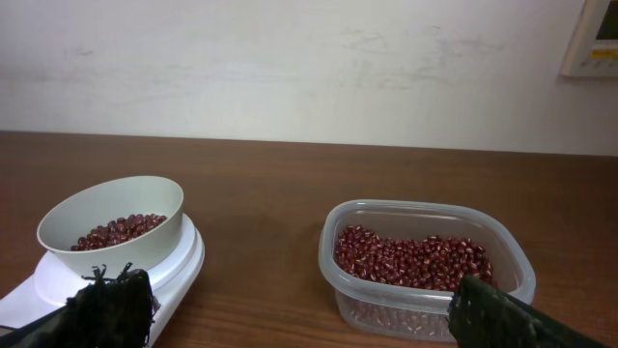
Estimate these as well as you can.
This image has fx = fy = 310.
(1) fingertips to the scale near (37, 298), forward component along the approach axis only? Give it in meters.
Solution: Something like 0.132 meters.
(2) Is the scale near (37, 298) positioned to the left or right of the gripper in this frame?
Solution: Left, I think.
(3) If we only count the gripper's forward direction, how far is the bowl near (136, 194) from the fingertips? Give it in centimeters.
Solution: 22.8 centimeters in the pointing direction.
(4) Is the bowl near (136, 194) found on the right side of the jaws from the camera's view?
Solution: No
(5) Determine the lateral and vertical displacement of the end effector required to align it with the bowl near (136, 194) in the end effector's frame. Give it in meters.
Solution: Move 0.187 meters left and 0.092 meters down.
